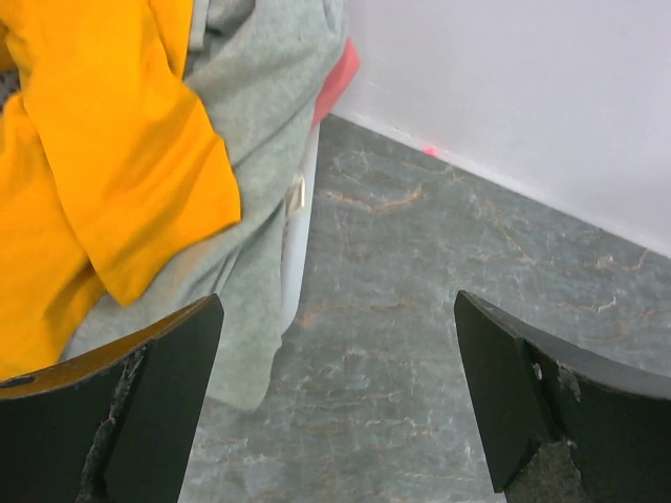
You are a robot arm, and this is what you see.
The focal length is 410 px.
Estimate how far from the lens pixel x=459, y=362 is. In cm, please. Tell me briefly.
Pixel x=459, y=362 sits about 41.3 centimetres away.
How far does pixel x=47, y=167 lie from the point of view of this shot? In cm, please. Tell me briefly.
Looks like 24.1 centimetres.
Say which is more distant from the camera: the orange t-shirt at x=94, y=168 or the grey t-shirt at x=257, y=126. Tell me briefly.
The grey t-shirt is the more distant one.
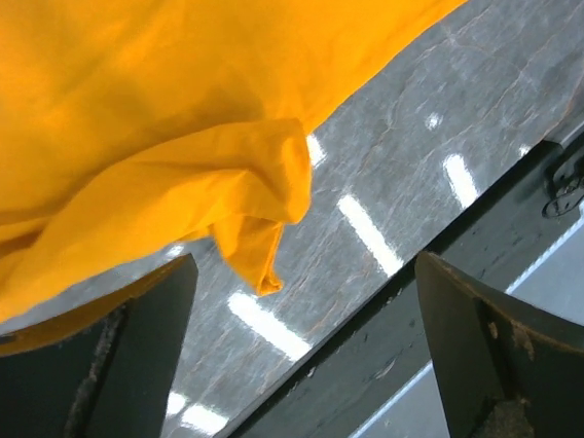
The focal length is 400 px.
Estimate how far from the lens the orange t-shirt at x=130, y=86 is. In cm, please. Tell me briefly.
The orange t-shirt at x=130, y=86 sits about 19.4 centimetres away.
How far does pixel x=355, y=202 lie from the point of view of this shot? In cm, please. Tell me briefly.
Looks like 28.4 centimetres.
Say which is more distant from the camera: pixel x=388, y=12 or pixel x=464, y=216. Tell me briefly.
Pixel x=464, y=216 is the more distant one.
